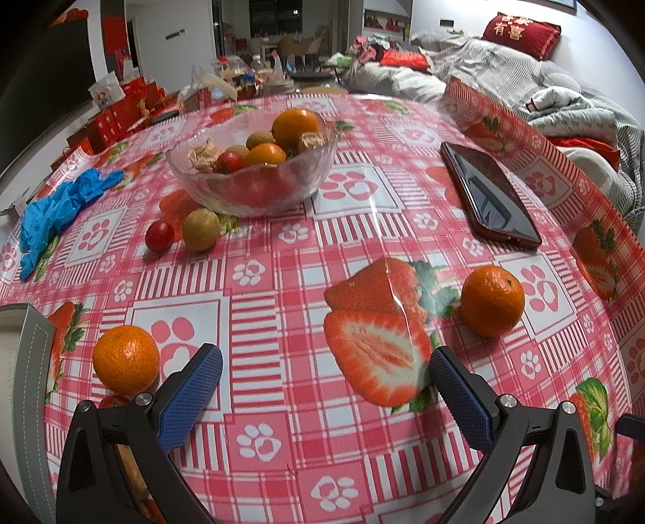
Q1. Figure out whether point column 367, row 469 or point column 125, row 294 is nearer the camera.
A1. point column 367, row 469

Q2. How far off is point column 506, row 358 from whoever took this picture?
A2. 11.0 cm

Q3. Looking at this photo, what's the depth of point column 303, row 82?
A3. 52.5 cm

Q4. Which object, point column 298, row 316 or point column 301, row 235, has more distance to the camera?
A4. point column 301, row 235

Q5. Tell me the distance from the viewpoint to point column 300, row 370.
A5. 11.0 cm

